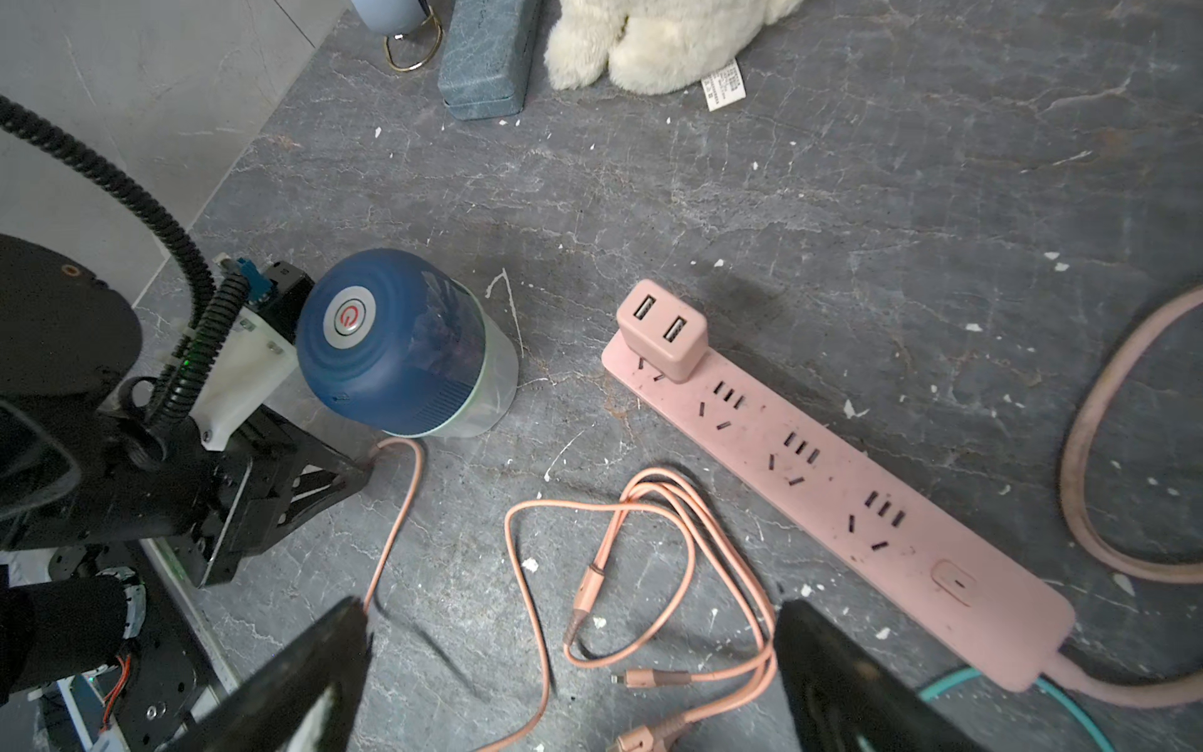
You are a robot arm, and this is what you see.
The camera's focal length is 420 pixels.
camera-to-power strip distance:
18.3 cm
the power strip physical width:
4.5 cm
